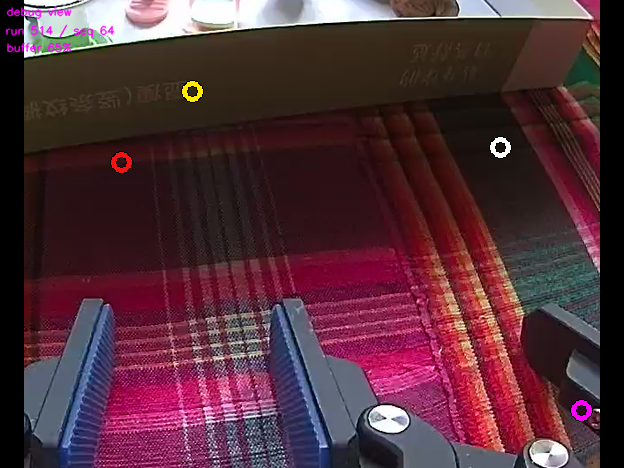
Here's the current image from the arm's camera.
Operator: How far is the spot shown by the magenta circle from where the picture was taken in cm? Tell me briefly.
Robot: About 10.9 centimeters from the camera.
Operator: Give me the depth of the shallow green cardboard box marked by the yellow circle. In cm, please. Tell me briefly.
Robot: Depth: 14.7 centimeters.
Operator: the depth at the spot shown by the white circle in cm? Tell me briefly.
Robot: Close to 18.2 centimeters.
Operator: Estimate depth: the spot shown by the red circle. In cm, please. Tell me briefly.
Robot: About 15.2 centimeters.
